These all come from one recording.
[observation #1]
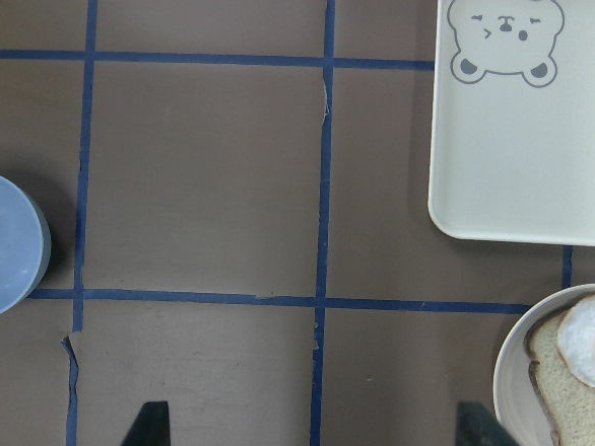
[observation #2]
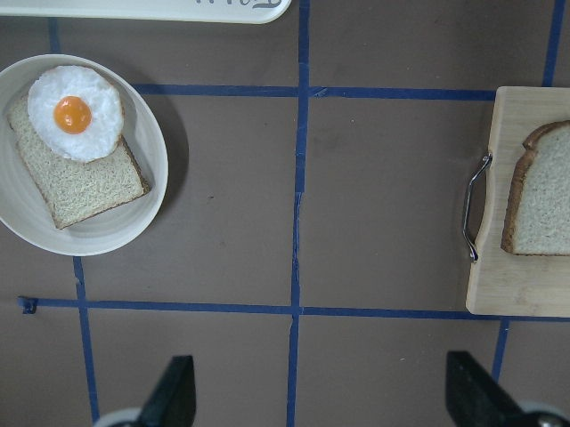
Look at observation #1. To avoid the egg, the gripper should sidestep left.
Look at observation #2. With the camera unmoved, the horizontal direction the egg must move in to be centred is right.
